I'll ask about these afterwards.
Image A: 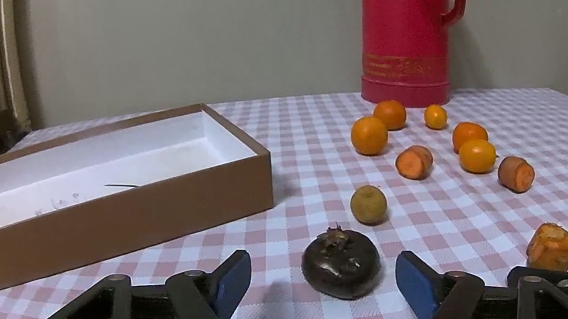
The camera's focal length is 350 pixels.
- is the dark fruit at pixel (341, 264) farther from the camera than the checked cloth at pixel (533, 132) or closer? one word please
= closer
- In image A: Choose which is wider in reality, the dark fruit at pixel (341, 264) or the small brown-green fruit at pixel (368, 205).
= dark fruit
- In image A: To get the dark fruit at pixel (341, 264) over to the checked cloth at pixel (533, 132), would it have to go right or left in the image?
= right
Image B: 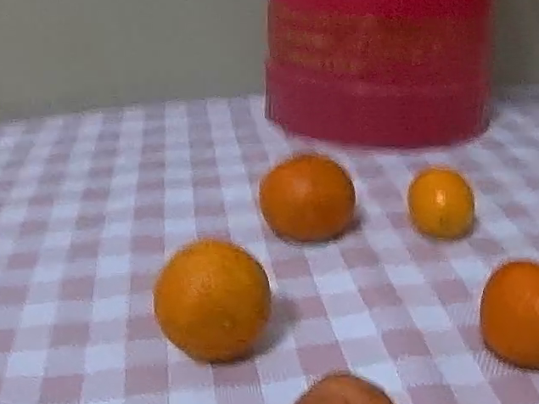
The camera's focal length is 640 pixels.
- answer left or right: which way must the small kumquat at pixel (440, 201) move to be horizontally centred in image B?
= left
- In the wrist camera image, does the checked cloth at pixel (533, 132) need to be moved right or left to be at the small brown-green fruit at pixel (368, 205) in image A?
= left
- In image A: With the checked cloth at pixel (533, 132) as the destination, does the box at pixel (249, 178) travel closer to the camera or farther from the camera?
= farther
